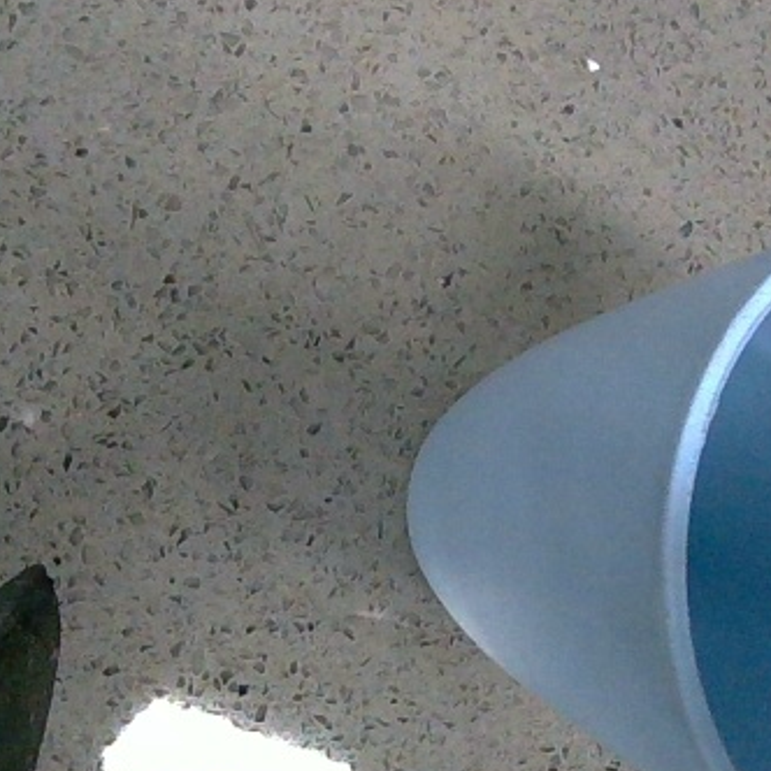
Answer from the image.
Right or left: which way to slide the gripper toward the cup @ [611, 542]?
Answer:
Right.
